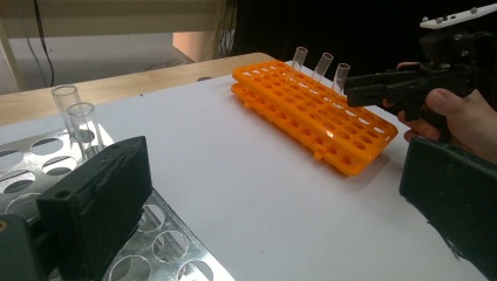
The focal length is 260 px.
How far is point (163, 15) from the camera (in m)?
1.499
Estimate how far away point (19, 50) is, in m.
1.225
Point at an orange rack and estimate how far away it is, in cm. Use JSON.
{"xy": [342, 131], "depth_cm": 33.2}
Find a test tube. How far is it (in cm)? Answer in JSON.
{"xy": [81, 109], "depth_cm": 16.3}
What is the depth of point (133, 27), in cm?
143.5
